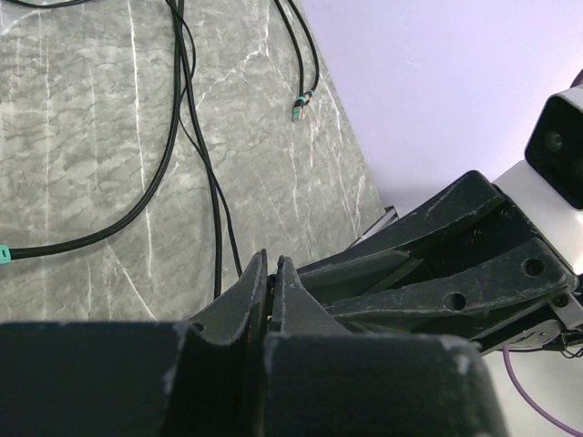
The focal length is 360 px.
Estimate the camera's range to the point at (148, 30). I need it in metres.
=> approx. 0.373 m
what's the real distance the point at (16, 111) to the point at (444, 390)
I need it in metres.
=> approx. 0.330 m
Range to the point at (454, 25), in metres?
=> approx. 0.563 m
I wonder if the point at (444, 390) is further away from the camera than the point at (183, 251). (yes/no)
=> no
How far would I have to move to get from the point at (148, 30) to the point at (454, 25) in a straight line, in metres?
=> approx. 0.466 m
